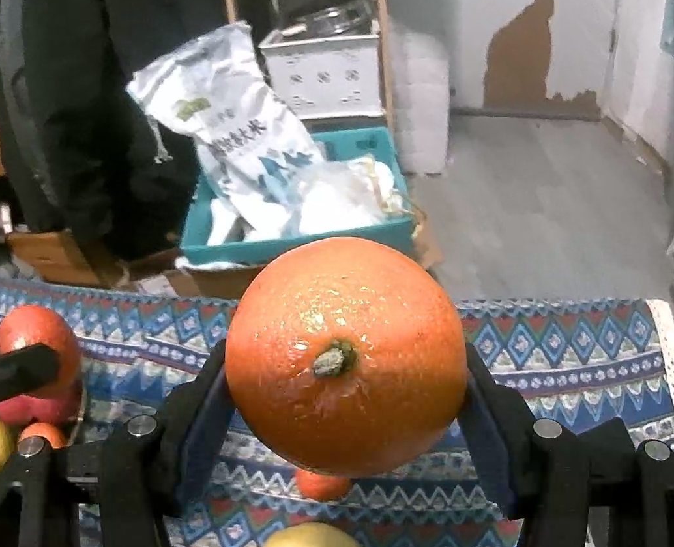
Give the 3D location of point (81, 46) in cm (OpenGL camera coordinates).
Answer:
(-41.8, 35.9, -47.8)

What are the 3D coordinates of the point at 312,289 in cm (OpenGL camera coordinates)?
(-0.5, -0.3, -8.8)

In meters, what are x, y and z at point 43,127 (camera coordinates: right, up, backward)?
(-0.495, 0.234, -0.510)

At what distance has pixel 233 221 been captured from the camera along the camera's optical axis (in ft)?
2.15

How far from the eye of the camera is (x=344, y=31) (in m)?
0.72

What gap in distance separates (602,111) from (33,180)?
2016 mm

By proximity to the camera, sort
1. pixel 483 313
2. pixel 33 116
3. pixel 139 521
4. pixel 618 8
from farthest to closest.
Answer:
pixel 618 8 → pixel 33 116 → pixel 483 313 → pixel 139 521

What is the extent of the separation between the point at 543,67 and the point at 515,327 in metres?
1.44

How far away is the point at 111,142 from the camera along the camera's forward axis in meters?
0.63

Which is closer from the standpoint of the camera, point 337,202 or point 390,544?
point 390,544

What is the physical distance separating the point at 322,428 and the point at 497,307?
365 mm

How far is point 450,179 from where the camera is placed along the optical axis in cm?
121.4

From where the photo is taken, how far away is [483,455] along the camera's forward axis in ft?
0.26

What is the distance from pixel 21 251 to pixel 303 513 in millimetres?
1140

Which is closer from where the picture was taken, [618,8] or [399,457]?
[399,457]

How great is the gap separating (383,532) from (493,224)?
36.56 inches

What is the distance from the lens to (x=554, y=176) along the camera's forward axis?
117.6 centimetres

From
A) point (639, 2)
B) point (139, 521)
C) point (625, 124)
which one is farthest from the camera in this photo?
point (625, 124)

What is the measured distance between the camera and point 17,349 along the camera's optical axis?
0.427 ft

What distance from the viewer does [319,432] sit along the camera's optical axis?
0.262 feet

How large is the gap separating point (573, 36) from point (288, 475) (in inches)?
67.47

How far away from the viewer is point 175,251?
0.90 meters

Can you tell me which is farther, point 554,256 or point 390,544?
point 554,256
